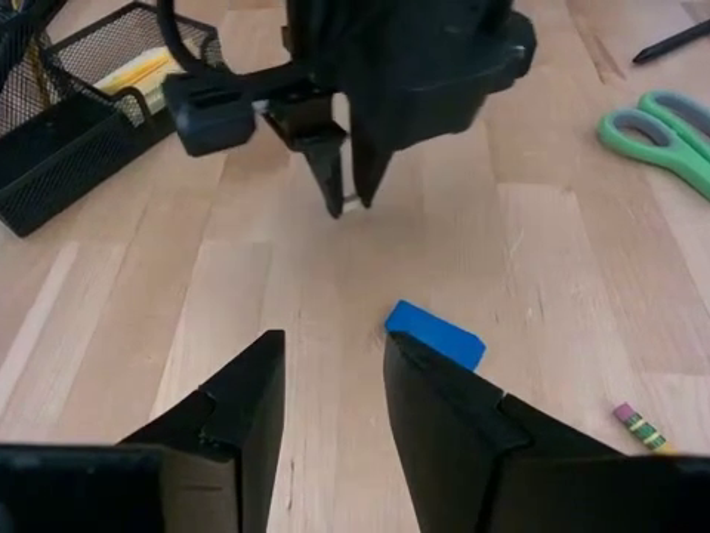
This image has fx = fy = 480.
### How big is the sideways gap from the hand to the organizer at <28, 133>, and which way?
20.1 centimetres to the left

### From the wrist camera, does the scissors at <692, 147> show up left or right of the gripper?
Right

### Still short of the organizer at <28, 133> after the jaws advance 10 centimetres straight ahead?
Yes

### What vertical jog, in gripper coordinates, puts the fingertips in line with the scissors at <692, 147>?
2.6 centimetres up

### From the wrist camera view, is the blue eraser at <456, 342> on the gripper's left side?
No

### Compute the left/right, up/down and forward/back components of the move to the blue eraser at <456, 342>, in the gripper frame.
7.3 centimetres to the right, 6.2 centimetres down, 12.0 centimetres forward

